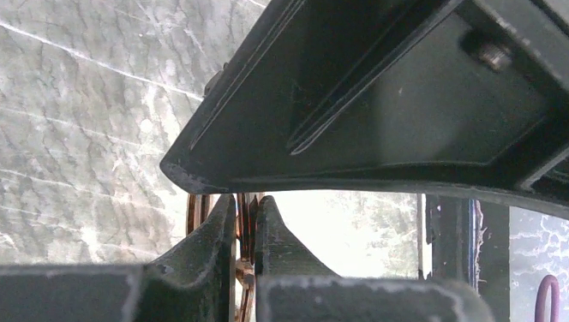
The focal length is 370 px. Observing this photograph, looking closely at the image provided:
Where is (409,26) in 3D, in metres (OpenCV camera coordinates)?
(0.024, -0.026, 0.072)

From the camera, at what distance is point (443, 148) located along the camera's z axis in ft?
0.28

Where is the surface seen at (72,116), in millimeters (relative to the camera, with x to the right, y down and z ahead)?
(-122, -26, 206)

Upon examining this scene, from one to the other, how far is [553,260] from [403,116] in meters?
0.47

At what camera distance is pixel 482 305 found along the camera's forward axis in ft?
0.11

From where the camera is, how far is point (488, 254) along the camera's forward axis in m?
0.38

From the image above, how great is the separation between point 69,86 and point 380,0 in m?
0.19

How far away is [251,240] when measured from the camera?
10.9 centimetres

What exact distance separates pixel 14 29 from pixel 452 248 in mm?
380

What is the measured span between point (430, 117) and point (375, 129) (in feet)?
0.04

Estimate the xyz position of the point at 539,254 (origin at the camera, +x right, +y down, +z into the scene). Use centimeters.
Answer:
(28.1, 10.4, 42.0)

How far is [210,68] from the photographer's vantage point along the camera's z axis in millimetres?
241

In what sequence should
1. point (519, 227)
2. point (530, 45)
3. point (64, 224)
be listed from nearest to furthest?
point (530, 45), point (64, 224), point (519, 227)

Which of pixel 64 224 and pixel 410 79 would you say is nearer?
pixel 410 79

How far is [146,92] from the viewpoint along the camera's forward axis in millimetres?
224

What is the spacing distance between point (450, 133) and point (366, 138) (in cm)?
1.8

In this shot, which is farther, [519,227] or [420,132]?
[519,227]

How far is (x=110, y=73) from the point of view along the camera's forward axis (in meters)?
0.21

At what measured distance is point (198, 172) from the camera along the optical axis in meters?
0.10

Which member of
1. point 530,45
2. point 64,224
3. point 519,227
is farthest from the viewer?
point 519,227

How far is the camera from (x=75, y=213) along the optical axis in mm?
211

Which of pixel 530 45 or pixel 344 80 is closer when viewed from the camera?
pixel 530 45

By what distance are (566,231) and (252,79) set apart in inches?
19.64
